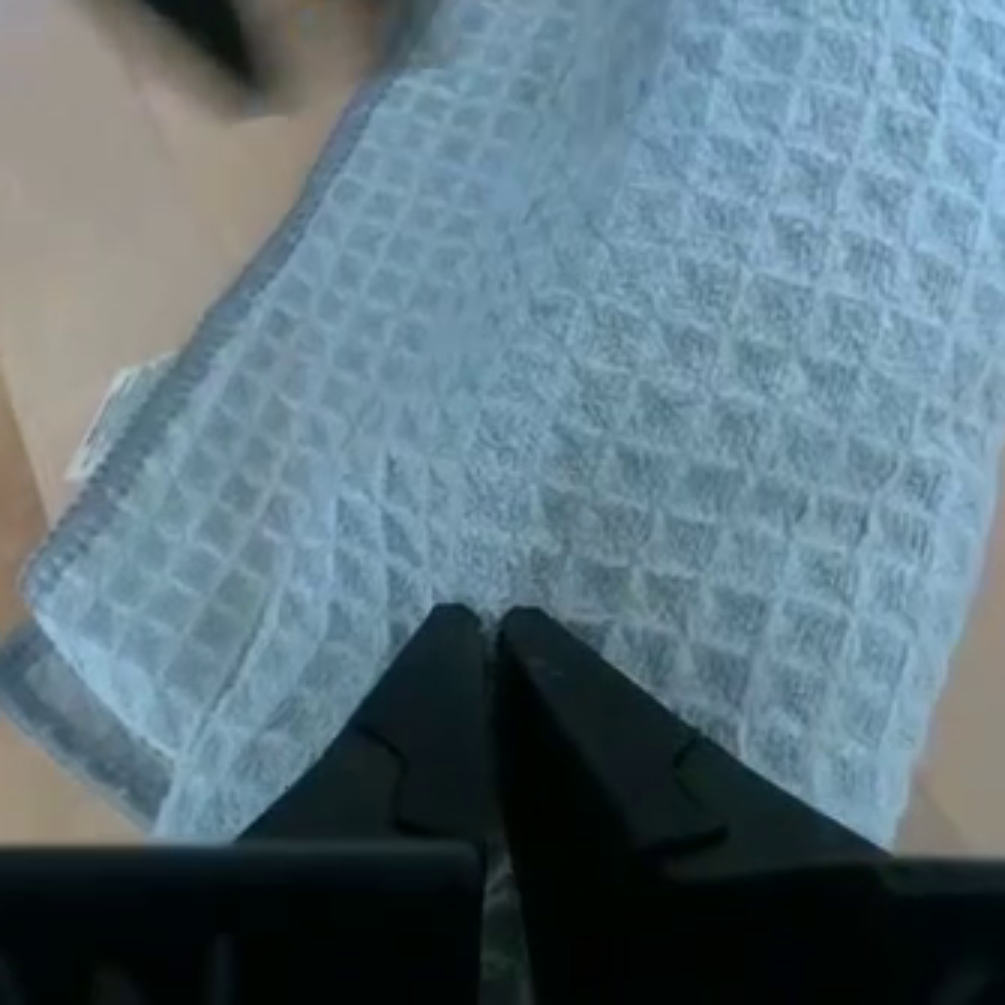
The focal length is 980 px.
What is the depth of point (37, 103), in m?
0.206
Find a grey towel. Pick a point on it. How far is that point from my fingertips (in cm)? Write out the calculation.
Where the fingertips would meet: pixel (482, 645), depth ≈ 11.0 cm
Grey towel: pixel (595, 376), depth ≈ 13.4 cm
Forward = object depth - fingertip depth = 13.4 - 11.0 = 2.4 cm
Right of the fingertips ≈ 1.8 cm
Down from the fingertips ≈ -3.3 cm
Total distance = sqrt(forward^2 + right^2 + down^2) = sqrt(2.4^2 + 1.8^2 + (-3.3)^2) = 4.5 cm
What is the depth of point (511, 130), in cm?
16.0
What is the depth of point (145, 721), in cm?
13.7
